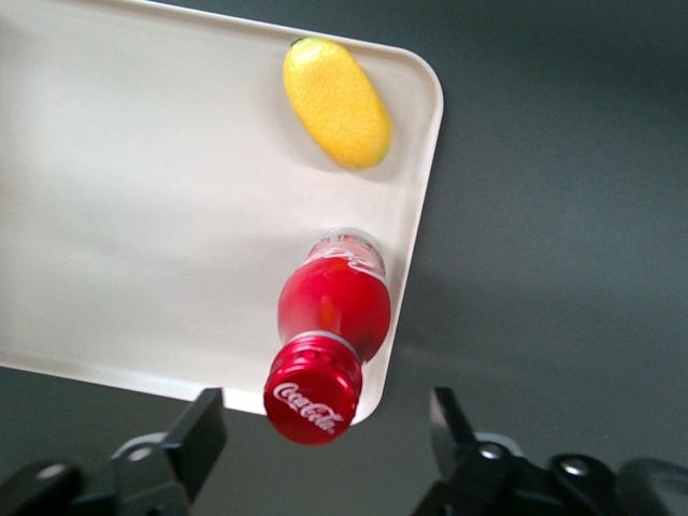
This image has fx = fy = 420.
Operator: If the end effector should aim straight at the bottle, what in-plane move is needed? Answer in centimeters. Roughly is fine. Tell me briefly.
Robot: The offset is 0 centimetres right and 3 centimetres up.
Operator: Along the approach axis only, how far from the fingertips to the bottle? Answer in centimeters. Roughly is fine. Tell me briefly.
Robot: 1 centimetre in the pointing direction.
